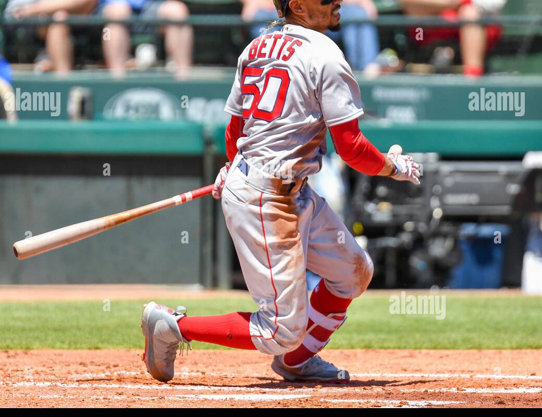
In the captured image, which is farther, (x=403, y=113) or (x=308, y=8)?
(x=403, y=113)

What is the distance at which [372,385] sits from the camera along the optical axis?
464cm

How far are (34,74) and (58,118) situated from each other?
1.95 ft

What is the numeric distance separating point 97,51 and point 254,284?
6692 mm

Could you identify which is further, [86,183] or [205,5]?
[205,5]

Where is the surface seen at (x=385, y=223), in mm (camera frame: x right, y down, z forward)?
(1038, 134, 8800)

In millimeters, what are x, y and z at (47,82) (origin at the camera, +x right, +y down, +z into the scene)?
(-2277, -1280, 9856)

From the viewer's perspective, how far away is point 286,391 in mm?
4462

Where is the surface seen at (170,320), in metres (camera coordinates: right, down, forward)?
(-0.46, 0.51, 4.45)

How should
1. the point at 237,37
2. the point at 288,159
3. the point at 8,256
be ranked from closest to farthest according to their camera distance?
the point at 288,159
the point at 8,256
the point at 237,37

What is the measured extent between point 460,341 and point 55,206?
3983mm

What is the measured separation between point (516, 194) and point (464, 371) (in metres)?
4.02

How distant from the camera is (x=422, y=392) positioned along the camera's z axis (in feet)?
14.3

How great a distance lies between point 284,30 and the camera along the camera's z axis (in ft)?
13.9

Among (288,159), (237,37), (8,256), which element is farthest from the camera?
(237,37)

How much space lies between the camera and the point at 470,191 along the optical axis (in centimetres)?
884

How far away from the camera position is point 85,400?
4.10 metres

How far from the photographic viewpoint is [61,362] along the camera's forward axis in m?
5.43

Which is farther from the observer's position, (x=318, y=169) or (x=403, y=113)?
(x=403, y=113)

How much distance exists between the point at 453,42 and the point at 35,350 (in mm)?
6125

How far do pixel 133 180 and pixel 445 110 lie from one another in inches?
132

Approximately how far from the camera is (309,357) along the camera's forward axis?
15.6 feet

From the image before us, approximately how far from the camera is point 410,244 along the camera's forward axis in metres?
8.80
